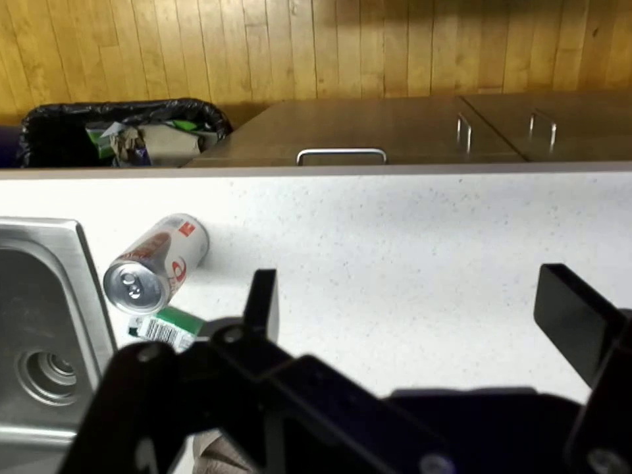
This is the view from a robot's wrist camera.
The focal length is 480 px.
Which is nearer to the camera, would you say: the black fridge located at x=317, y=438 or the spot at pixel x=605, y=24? No black fridge in view
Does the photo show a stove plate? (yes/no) No
What is the distance between the camera and the white tabletop located at x=405, y=296? 482 millimeters
